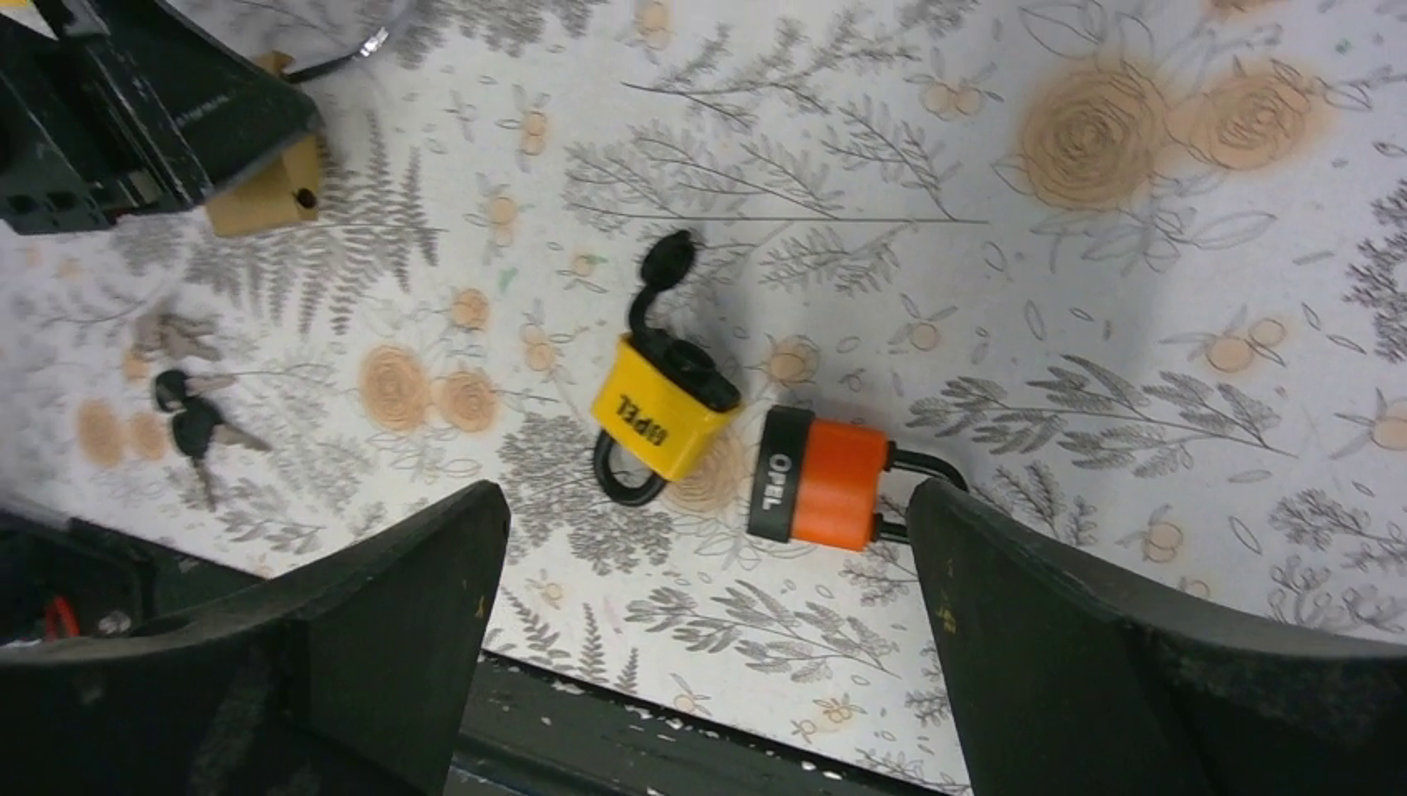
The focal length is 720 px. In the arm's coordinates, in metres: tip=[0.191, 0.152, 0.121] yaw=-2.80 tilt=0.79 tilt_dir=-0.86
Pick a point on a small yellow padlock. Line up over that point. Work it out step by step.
Small yellow padlock: at (666, 405)
Going straight down, the gripper lands at: (813, 415)
Offset right in the image ≈ -0.049 m
Offset up in the image ≈ 0.003 m
Image right, in the arm's axes = (cos(yaw), sin(yaw)) = (cos(-2.80), sin(-2.80)) = (-0.942, -0.335)
Image up, in the arm's axes = (-sin(yaw), cos(yaw)) = (0.335, -0.942)
Move = offset right × image right + offset up × image up = -0.049 × (-0.942, -0.335) + 0.003 × (0.335, -0.942) = (0.047, 0.014) m
Target = tip + move = (0.191, 0.152) + (0.047, 0.014) = (0.238, 0.166) m
Distance to move = √(0.047² + 0.014²) = 0.049 m
Lined up before moving (within 0.02 m)? 0.049 ≥ 0.02, so no
